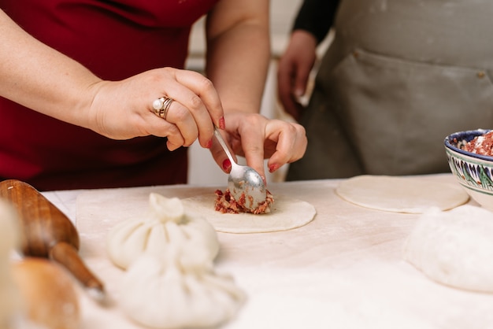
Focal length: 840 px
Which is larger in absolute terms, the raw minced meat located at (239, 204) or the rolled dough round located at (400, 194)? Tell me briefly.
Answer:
The rolled dough round is bigger in reality.
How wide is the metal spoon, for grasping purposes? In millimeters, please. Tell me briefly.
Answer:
Approximately 29 millimetres.
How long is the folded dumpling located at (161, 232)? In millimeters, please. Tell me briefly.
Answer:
Roughly 79 millimetres.
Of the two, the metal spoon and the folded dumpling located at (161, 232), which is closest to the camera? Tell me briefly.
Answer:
The folded dumpling is closer to the camera.
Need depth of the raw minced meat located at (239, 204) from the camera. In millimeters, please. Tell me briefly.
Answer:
Somewhere near 747 millimetres.
